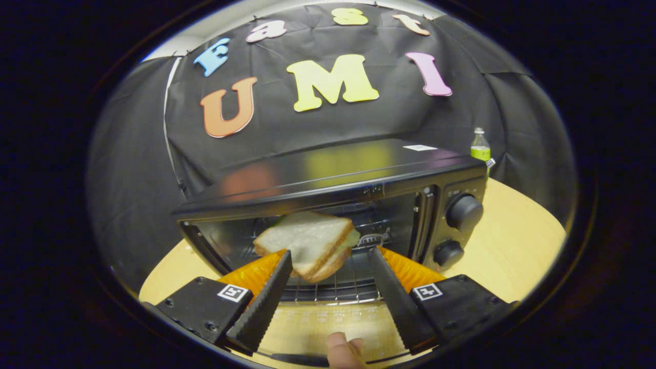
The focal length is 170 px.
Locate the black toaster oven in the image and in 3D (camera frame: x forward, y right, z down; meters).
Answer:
[328,175], at (0.124, -0.003, -0.014)

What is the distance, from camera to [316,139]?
58.3 cm

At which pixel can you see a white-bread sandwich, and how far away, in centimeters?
(307,239), 17.1 centimeters

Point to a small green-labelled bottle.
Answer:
[480,145]

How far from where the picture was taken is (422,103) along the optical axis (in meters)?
0.509

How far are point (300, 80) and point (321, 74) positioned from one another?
3.55 inches

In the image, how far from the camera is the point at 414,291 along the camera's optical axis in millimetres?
64

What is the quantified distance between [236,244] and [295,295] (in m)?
0.115

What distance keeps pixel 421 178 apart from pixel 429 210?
0.038m

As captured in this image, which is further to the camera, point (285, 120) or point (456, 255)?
point (285, 120)

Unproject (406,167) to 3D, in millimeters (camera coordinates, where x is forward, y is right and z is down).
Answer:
(110, 52, -19)

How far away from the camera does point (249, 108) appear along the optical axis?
0.559m

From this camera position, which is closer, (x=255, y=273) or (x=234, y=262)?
(x=255, y=273)

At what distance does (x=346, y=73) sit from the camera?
0.517 meters

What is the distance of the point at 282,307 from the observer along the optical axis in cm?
16.5

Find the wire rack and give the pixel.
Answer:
[339,289]

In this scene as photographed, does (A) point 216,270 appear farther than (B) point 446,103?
No

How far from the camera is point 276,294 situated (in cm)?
9.0

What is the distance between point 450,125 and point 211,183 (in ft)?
3.600

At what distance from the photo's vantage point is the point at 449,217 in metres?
0.112

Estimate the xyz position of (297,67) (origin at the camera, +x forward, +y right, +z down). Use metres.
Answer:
(0.517, -0.148, -0.610)
